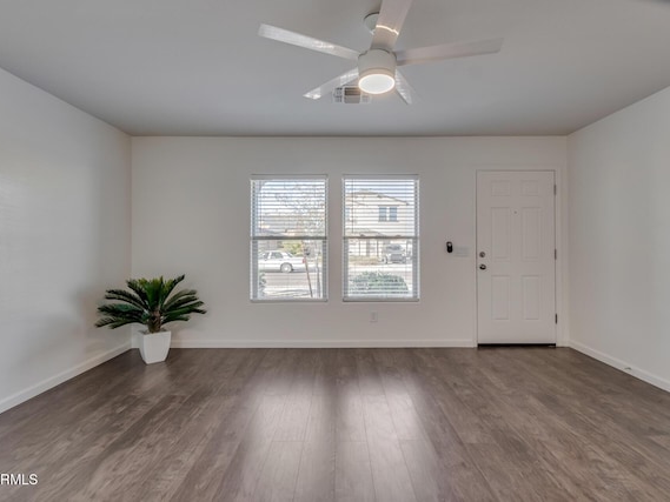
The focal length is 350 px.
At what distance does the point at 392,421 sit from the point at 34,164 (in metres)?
3.49

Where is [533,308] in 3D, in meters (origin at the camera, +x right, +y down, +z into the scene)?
(2.38, 0.69, 4.20)

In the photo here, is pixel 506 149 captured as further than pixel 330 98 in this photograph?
Yes

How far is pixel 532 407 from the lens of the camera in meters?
2.63

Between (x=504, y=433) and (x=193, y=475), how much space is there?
6.23ft

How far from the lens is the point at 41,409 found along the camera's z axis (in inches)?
102

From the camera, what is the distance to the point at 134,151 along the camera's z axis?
13.6 ft

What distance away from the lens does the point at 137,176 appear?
13.6ft

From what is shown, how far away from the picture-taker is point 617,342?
3.49 meters

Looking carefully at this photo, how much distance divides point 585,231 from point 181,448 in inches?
171

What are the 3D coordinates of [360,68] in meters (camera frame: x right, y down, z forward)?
(0.14, -0.98, 1.86)

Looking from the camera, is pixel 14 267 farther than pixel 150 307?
No

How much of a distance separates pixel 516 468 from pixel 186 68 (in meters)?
3.35

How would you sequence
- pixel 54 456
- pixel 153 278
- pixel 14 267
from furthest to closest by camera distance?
pixel 153 278, pixel 14 267, pixel 54 456

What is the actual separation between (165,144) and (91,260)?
1584 mm

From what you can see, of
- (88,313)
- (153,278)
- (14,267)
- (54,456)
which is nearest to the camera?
(54,456)

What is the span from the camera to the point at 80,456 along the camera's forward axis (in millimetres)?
2003

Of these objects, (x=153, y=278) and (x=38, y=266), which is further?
(x=153, y=278)

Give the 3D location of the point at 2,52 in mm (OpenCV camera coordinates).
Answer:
(-2253, -1349, 2325)

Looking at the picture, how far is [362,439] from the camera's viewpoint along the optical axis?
2.19 m

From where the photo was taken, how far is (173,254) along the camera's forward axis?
4136 mm

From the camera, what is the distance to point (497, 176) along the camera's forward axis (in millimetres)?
4189

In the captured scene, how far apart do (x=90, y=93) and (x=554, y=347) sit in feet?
18.0
